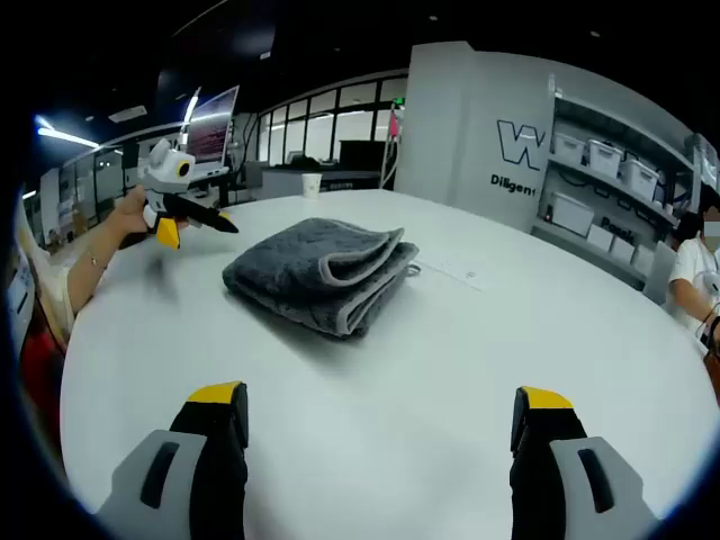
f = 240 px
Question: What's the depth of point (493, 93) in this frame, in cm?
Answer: about 170.4 cm

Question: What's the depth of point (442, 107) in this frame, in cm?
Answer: about 202.8 cm

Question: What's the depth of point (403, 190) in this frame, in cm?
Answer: about 270.6 cm

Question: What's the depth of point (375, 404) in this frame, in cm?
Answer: about 16.1 cm

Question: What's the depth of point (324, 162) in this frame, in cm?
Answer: about 314.2 cm

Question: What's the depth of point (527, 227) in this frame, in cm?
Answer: about 204.1 cm

